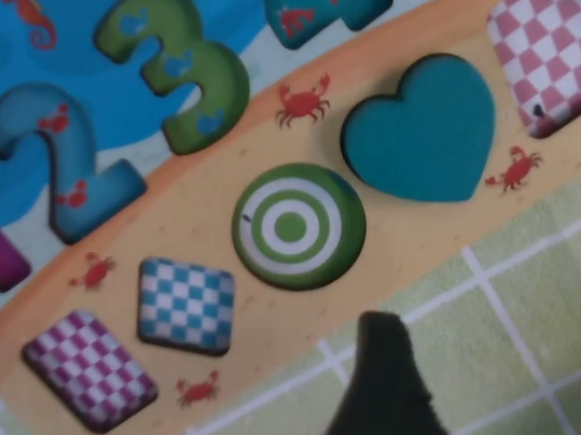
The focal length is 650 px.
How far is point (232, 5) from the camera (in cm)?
16.1
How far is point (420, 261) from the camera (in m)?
0.18
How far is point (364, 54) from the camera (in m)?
0.16
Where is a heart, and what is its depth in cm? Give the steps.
Pixel: (418, 132)
Opposite edges: (404, 198), (433, 55)
Size in pixels = sqrt((433 - 404)^2 + (198 - 55)^2) = 146 px
True size: about 3.7 cm
Depth = focal length * true size / size in pixels = 650 * 3.7 / 146 = 16.5 cm
